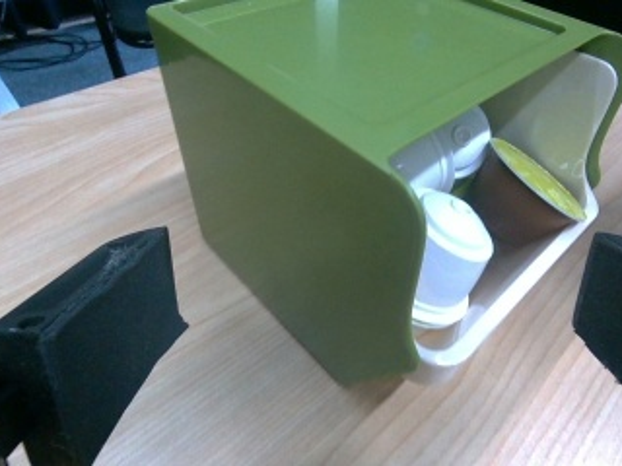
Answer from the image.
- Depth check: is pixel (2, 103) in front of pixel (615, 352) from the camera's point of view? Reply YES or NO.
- NO
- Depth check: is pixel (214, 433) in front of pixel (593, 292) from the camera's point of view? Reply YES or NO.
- NO
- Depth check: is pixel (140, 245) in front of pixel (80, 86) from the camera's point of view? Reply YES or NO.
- YES
